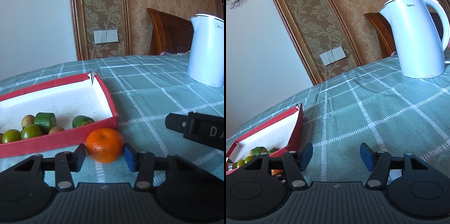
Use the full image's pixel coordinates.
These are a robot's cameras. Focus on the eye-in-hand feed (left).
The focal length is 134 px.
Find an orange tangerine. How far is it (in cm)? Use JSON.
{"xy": [105, 144], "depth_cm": 13.6}
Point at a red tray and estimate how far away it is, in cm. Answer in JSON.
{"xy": [39, 141], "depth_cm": 15.0}
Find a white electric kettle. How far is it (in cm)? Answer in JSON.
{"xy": [210, 50], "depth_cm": 26.5}
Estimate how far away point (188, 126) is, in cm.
7.6
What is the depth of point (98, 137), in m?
0.142
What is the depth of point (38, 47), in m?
0.677
